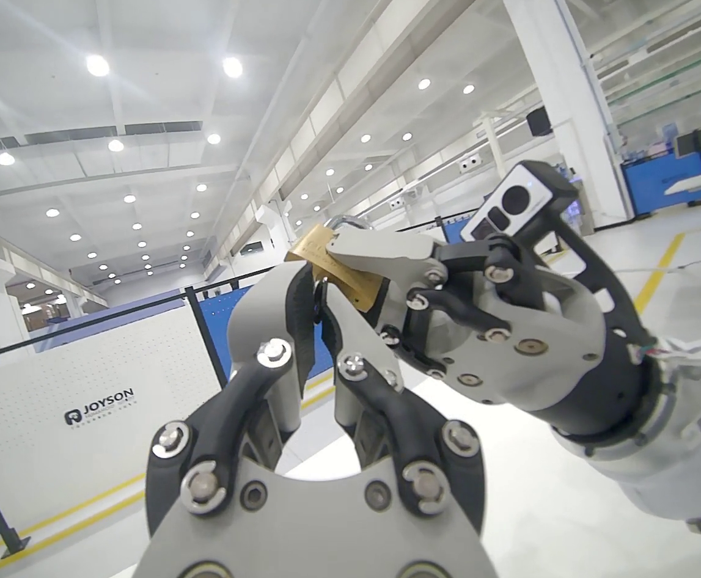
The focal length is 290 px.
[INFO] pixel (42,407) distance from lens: 1.45 m
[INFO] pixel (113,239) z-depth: 10.08 m
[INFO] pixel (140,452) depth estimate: 1.71 m
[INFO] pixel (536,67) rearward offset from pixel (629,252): 1.82 m
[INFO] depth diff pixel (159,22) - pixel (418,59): -2.26 m
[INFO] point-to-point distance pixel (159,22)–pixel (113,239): 8.12 m
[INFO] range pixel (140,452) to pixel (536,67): 7.88 m
